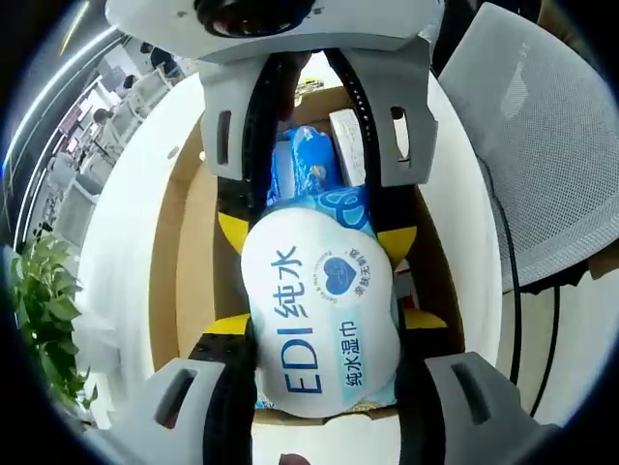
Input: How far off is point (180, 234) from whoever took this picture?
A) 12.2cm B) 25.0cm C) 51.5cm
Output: B)
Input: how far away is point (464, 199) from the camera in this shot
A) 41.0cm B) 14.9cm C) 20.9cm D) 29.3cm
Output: C)
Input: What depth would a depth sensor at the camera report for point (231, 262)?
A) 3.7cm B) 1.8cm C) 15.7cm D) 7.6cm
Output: C)
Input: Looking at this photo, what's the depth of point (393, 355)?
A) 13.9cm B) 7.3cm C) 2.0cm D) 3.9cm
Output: B)
